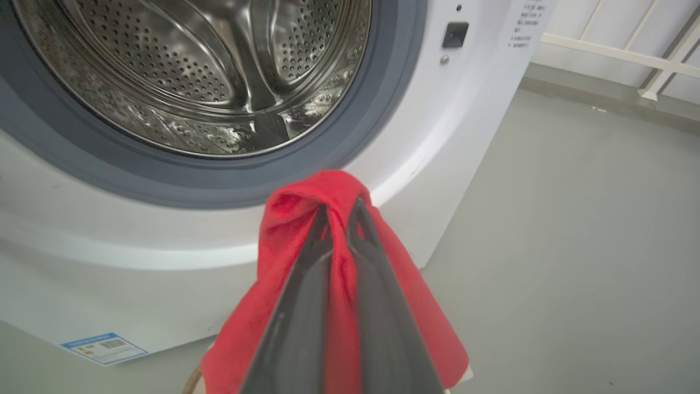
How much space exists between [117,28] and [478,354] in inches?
34.48

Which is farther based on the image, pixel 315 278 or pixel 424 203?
pixel 424 203

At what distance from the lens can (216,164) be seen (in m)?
0.342

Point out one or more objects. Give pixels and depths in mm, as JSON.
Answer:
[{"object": "drum", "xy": [191, 82], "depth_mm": 555}]

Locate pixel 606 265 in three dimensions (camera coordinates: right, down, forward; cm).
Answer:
(62.7, 18.4, 63.1)

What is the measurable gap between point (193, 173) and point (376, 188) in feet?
0.722

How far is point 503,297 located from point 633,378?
25.4 centimetres

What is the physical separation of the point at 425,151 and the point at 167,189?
0.285 m

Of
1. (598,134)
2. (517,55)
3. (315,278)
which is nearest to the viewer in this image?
(315,278)

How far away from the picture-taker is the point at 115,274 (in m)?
0.285

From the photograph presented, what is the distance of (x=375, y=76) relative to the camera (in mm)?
277

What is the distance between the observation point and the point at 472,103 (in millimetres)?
290

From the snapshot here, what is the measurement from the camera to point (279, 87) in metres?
0.628

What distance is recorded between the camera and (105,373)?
43.6 cm

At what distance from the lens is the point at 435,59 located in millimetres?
263

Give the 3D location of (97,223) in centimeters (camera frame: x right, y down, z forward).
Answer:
(-24.9, 3.3, 25.9)

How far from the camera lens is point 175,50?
0.507 meters

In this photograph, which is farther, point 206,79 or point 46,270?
point 206,79
